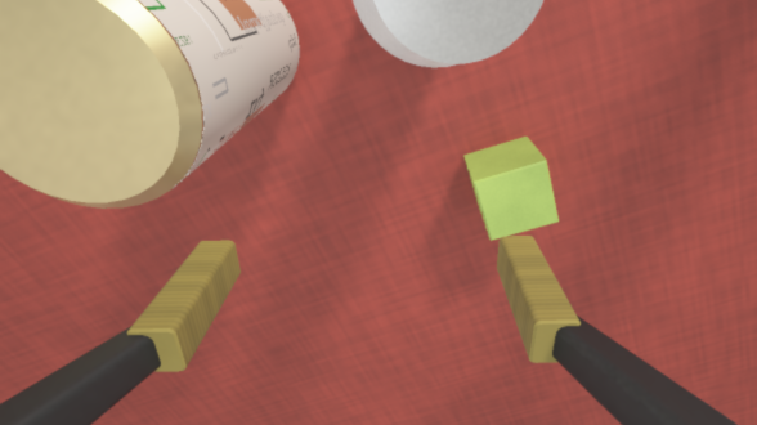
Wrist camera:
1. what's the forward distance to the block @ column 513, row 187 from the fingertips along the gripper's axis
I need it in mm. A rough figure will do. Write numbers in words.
Eighty-six millimetres.
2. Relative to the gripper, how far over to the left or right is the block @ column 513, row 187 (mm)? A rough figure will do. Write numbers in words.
Right by sixty-seven millimetres.
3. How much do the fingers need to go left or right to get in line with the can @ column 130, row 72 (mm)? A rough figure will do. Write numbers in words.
Left by fifty-seven millimetres.
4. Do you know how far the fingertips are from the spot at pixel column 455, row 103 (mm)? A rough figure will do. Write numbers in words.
One hundred thirty-one millimetres.
